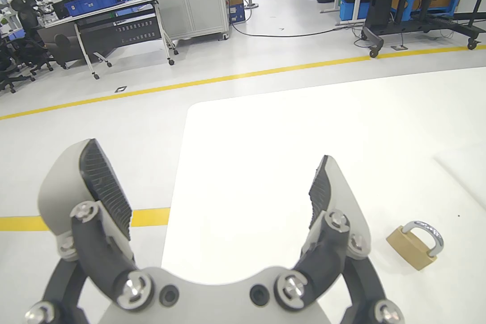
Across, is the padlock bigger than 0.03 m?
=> Yes
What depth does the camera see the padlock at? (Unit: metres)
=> About 0.217 m
